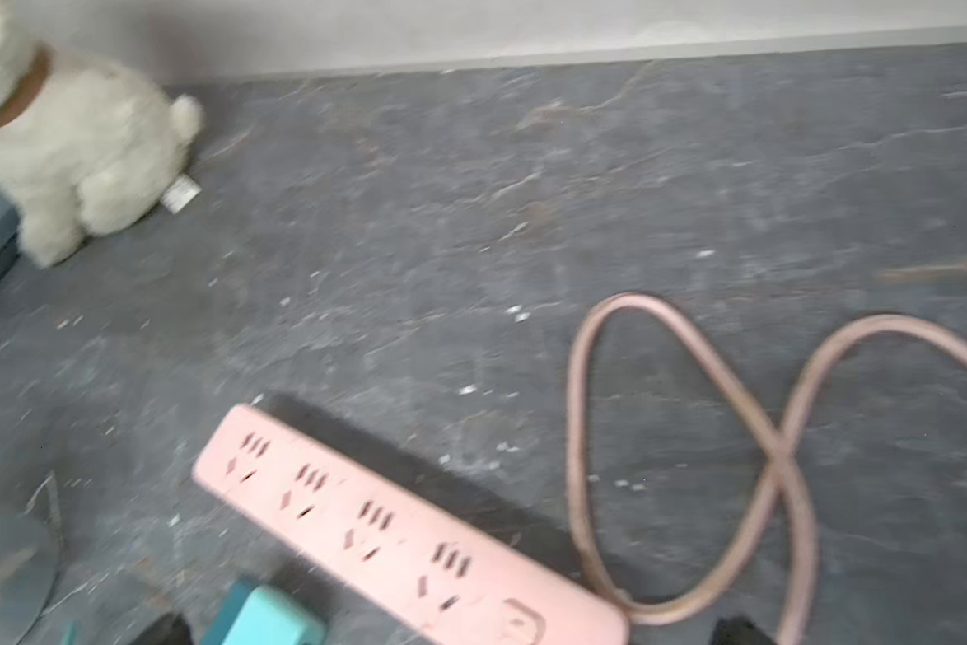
Which side of the teal charger, right or left in the camera view, faces away from the pink power strip? Format: JSON
Answer:
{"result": "left"}
To get farther from the teal charger, which way should the gripper slide sideways in the camera's view, right or left? Format: JSON
Answer:
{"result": "right"}
